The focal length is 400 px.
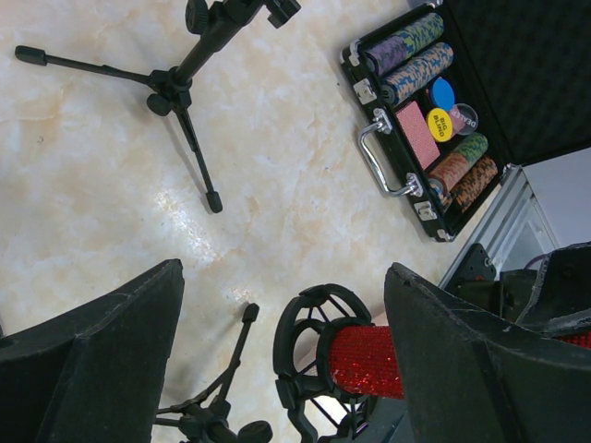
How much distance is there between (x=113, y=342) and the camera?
0.293ft

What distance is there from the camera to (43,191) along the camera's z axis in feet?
1.049

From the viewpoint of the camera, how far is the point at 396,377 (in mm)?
214

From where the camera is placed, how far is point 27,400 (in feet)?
0.195

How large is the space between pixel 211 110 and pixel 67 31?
0.144m

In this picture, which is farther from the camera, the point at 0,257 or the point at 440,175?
the point at 440,175

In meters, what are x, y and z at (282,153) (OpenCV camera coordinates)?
(-0.016, -0.078, 0.460)

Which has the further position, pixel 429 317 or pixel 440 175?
pixel 440 175

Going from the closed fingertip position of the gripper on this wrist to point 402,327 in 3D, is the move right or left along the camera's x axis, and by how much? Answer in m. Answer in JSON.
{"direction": "right", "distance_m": 0.039}

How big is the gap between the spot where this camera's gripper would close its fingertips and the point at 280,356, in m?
0.101

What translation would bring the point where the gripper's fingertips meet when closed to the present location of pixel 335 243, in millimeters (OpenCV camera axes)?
(55, 7, 344)

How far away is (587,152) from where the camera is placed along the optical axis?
675 millimetres

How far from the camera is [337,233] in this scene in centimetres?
49.7

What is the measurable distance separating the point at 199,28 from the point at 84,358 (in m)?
0.237

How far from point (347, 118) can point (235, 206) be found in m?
0.205

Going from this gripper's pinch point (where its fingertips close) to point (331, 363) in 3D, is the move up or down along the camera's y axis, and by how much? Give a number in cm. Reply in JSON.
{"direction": "down", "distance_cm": 6.3}

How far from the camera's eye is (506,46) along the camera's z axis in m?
0.595

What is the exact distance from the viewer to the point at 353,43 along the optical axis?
49.4 centimetres

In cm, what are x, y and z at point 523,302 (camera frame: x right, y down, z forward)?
(27.9, 9.9, 49.7)

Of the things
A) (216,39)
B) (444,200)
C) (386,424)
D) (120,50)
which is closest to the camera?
(216,39)

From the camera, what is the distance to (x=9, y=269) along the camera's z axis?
30.1cm

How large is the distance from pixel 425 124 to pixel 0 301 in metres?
0.539

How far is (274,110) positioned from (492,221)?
1.484 ft

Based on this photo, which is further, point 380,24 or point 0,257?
point 380,24

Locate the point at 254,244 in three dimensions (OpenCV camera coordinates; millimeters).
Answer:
(-45, 24, 429)

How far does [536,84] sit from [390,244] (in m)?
0.332

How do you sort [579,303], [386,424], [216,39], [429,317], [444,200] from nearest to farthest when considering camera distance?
1. [429,317]
2. [579,303]
3. [216,39]
4. [386,424]
5. [444,200]
